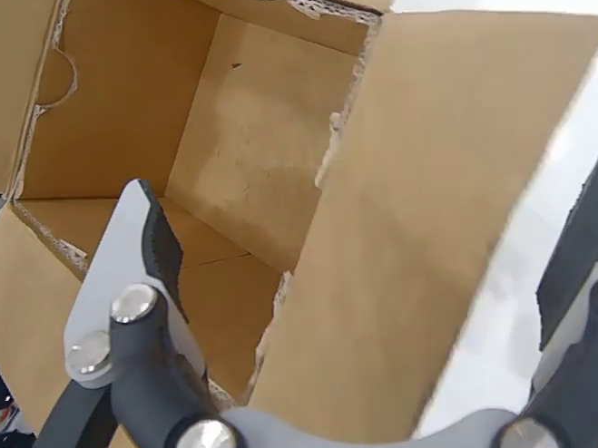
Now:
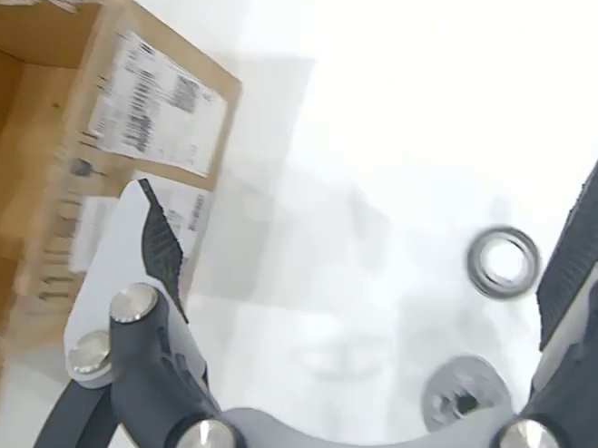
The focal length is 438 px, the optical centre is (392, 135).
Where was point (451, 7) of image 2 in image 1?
out of view
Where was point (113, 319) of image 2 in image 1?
on the gripper
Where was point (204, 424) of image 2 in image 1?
on the gripper
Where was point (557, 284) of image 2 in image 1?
on the gripper
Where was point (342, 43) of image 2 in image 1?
out of view
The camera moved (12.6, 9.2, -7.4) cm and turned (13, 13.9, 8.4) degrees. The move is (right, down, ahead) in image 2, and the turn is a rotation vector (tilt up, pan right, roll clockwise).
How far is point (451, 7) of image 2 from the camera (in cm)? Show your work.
In image 1: out of view, so can't triangulate
Depth ~ 40.1 cm
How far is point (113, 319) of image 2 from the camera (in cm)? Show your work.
In image 1: it moves with the camera, so can't triangulate
Depth ~ 7.7 cm
